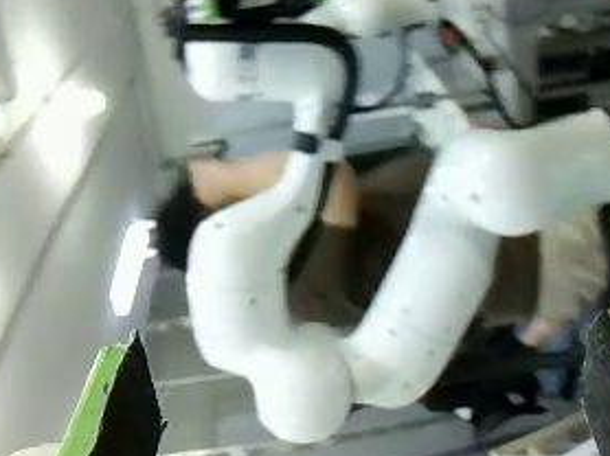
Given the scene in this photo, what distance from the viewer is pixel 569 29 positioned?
2258mm

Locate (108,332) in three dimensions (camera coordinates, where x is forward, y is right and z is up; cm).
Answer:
(425.1, -105.8, -57.5)

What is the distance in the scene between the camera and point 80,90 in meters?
4.43

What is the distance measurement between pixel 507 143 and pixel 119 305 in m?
3.93

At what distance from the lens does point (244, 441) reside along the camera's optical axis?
4.00 metres

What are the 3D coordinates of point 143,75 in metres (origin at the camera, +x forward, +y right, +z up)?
(5.835, -1.207, 1.120)

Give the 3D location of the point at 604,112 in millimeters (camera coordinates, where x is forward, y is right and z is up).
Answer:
(885, 349, 129)

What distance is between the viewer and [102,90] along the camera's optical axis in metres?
4.82

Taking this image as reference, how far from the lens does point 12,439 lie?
2.83 metres

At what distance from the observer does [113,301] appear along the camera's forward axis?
14.484ft

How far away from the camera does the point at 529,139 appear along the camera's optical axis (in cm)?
84.5

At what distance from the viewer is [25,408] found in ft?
9.91

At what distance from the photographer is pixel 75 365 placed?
3680 millimetres
